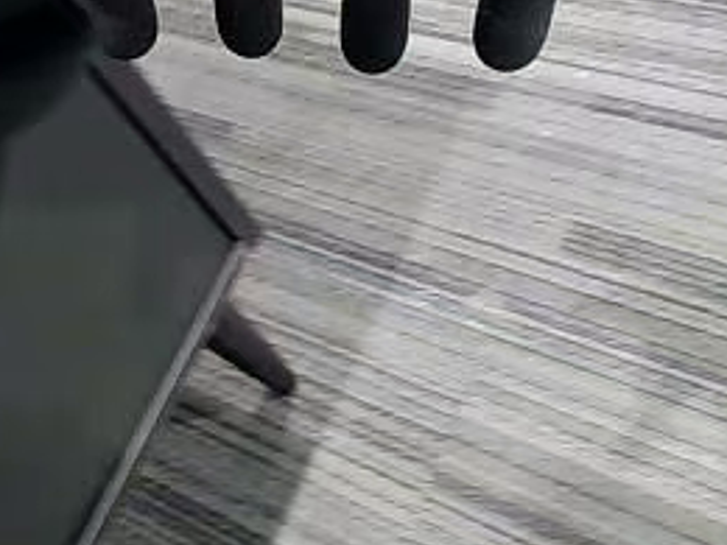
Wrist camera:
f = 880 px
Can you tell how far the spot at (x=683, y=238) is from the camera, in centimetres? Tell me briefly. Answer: The depth is 67.1 centimeters.
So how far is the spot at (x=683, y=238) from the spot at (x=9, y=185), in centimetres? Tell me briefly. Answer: Roughly 51.1 centimeters.
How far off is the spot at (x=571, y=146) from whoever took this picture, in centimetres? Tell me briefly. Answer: 73.0 centimeters, roughly.
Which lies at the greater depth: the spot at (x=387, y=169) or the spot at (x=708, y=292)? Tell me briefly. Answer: The spot at (x=387, y=169) is further away.
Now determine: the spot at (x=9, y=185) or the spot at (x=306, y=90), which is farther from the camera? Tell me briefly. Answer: My answer is the spot at (x=306, y=90).
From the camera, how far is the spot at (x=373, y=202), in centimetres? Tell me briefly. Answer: Roughly 75.3 centimeters.
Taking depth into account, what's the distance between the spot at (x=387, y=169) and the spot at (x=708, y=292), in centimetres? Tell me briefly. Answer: 27.2 centimeters or so.
